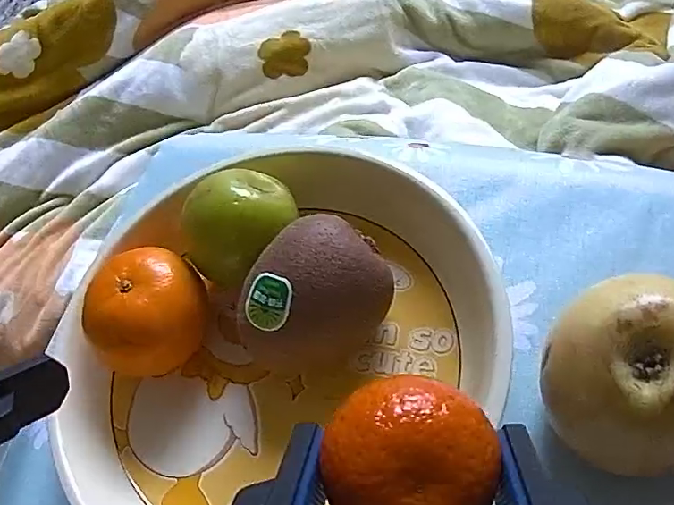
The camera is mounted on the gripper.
If I crop a thin strip at a time from the right side, which of the green apple @ (232, 214) or the large orange @ (411, 468) stays in the picture longer?

The green apple

Along the image's horizontal, which way should someone push the green apple @ (232, 214) to move it toward the large orange @ (411, 468), left or right?

Right

